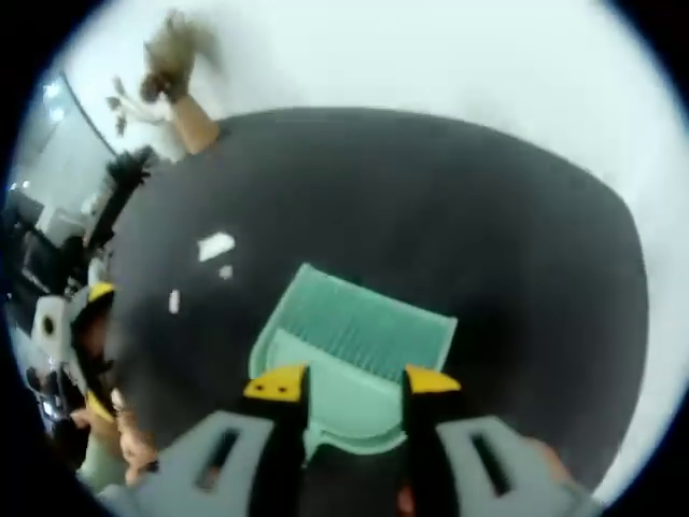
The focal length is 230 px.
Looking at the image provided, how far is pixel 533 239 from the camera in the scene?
0.176m

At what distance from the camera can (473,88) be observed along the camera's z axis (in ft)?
0.742

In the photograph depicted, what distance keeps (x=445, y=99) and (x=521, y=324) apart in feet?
1.079

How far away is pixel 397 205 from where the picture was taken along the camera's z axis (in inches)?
8.67

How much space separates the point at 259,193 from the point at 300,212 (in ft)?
0.262

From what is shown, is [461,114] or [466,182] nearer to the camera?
[466,182]

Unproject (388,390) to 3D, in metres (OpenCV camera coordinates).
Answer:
(0.023, 0.087, 0.132)

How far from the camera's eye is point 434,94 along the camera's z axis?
0.267m

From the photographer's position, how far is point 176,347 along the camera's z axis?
0.195 m

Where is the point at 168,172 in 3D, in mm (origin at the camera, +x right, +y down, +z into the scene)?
(-471, -222, 399)

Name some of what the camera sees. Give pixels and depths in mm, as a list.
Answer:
- green dustpan (349,361): 161 mm
- black table (517,237): 181 mm

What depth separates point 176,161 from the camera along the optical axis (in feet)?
1.363

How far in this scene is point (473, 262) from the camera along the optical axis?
181mm

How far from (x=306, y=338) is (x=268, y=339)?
3.1 centimetres

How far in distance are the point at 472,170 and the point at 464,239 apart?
100 millimetres

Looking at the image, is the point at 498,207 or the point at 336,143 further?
the point at 336,143

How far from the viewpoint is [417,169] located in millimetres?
238

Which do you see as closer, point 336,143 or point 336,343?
point 336,343
